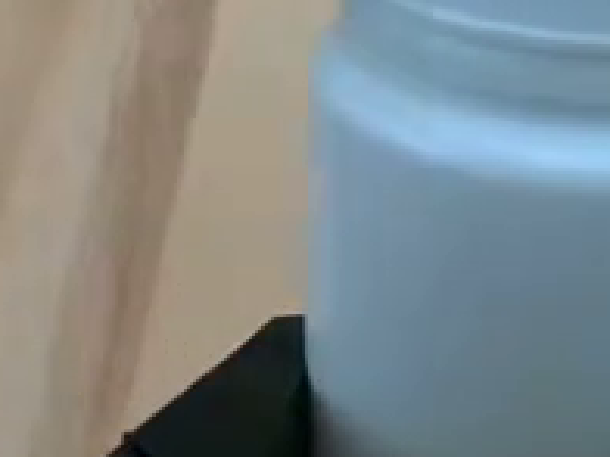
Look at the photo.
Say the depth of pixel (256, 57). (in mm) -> roughly 284 millimetres
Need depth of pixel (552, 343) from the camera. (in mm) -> roughly 72 millimetres
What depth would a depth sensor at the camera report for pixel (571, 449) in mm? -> roughly 76 millimetres
